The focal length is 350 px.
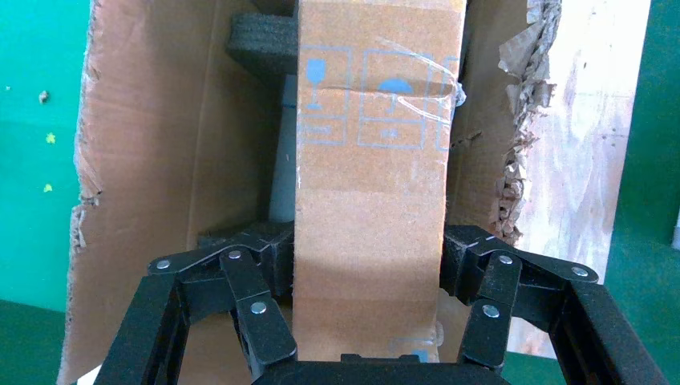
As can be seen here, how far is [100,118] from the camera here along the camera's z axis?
25.4 cm

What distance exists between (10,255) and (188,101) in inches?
16.59

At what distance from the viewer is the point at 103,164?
0.860ft

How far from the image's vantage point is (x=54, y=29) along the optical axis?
18.69 inches

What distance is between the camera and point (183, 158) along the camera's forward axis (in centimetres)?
35.6

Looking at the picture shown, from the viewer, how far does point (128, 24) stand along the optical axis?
26.5 cm

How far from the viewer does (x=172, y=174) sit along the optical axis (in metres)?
0.343

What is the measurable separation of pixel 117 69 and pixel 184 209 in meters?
0.154

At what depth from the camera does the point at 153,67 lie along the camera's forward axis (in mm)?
298

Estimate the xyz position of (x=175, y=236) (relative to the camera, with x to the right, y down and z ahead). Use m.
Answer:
(-0.172, 0.041, 0.359)

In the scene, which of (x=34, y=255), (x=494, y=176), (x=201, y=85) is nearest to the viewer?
(x=494, y=176)

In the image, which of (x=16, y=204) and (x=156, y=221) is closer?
(x=156, y=221)

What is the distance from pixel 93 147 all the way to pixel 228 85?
196 millimetres

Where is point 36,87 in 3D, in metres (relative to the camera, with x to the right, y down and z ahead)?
(-0.428, -0.152, 0.485)

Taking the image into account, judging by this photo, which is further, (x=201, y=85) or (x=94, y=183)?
(x=201, y=85)

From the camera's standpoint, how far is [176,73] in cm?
32.8

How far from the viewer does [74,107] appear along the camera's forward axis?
480mm

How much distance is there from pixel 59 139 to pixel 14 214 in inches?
5.34

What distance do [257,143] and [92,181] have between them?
262 mm

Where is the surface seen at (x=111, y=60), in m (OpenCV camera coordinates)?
(-0.170, -0.100, 0.255)

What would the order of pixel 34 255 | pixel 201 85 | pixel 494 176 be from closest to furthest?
pixel 494 176
pixel 201 85
pixel 34 255

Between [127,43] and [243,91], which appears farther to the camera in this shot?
[243,91]

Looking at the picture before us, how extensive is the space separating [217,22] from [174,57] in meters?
0.085
